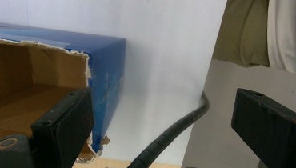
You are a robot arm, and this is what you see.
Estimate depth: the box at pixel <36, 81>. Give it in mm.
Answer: Maybe 295 mm.
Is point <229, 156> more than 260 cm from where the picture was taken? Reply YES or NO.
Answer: NO
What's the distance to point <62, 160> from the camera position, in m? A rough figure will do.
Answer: 0.06 m or so.
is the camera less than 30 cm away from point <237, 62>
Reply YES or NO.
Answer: NO
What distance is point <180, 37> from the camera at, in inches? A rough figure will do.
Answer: I'd say 11 in.
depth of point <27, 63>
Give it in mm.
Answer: Maybe 277 mm.
